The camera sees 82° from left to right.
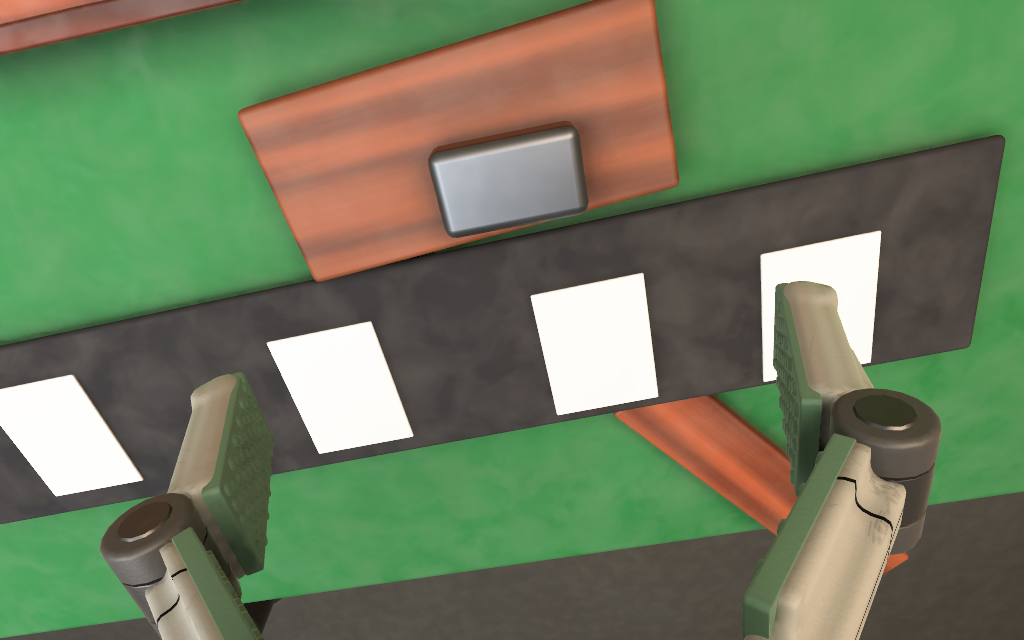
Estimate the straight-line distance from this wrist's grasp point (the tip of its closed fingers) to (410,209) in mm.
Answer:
284

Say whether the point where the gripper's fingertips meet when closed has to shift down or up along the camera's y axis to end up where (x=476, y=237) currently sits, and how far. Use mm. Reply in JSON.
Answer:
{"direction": "up", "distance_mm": 73}

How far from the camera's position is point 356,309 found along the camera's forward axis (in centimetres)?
46.9

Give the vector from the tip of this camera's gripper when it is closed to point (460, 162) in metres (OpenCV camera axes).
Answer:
(-0.032, -0.113, 0.215)

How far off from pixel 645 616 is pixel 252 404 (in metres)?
1.91

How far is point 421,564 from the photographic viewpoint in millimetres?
629

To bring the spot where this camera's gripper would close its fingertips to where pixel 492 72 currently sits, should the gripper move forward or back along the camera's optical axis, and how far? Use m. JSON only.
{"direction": "forward", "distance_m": 0.219}

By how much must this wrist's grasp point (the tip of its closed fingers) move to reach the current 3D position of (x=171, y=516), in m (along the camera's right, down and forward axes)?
(-0.062, 0.024, -0.050)

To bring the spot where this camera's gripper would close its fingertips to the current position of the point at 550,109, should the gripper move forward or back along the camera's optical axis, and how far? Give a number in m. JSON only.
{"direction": "forward", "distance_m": 0.229}

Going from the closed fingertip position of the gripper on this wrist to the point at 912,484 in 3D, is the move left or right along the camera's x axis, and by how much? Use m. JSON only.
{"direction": "right", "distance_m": 0.066}

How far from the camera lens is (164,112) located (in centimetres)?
41.3

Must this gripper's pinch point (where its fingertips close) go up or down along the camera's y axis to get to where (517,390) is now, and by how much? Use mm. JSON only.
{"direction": "down", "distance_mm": 49}

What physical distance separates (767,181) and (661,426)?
0.23 metres

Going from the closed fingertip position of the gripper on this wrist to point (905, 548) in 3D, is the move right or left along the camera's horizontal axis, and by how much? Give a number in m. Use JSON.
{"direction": "right", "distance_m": 0.070}

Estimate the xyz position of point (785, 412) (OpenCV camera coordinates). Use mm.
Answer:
(59, 20, 126)

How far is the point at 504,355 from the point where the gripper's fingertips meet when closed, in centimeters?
33.4

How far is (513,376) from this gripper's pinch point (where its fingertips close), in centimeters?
34.5

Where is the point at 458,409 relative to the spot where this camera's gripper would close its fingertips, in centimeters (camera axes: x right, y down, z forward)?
(-4.6, 6.6, 35.8)

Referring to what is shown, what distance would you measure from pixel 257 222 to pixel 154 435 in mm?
230

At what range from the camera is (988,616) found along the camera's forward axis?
5.929ft
